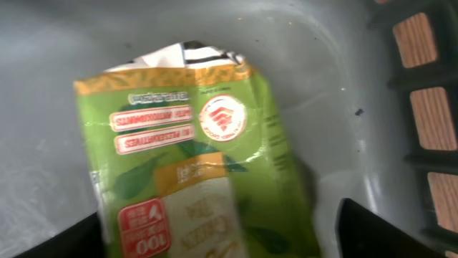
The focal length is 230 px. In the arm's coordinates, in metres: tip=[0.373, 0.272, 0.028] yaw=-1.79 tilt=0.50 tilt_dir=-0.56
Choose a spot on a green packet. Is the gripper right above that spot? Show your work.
Green packet: pixel (196, 178)
Spot straight below the gripper: (222, 202)
Offset right in the picture ~ -0.015 m
Offset up in the picture ~ 0.019 m
Picture right, in the arm's axes = (cos(yaw), sin(yaw)) = (cos(-1.79), sin(-1.79)) = (-0.217, -0.976)
Picture up, in the arm's axes = (-sin(yaw), cos(yaw)) = (0.976, -0.217)
Move = offset right * picture right + offset up * picture up = -0.015 * (-0.217, -0.976) + 0.019 * (0.976, -0.217) = (0.022, 0.011) m
Goal = tip + move = (0.373, 0.272) + (0.022, 0.011) = (0.395, 0.283) m
Length of the move = sqrt(0.022**2 + 0.011**2) = 0.025 m
Lined up (within 0.02 m)? 0.025 >= 0.02, so no
